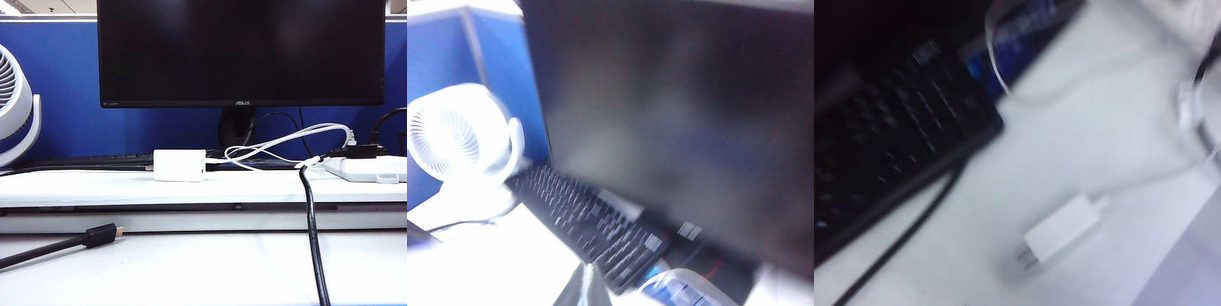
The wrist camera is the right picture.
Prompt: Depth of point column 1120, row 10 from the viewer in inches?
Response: Point column 1120, row 10 sits about 18.9 inches away.

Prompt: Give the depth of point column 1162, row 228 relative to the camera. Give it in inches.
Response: I'd say 15.3 inches.

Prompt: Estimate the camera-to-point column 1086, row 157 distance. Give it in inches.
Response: 16.8 inches, roughly.

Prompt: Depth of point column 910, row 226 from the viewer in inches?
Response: Depth: 16.5 inches.

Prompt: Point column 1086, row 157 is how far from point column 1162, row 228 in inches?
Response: Straight line: 4.0 inches.

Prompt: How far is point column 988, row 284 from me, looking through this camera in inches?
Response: Maybe 15.5 inches.

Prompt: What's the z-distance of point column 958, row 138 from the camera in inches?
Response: It's roughly 16.5 inches from the lens.

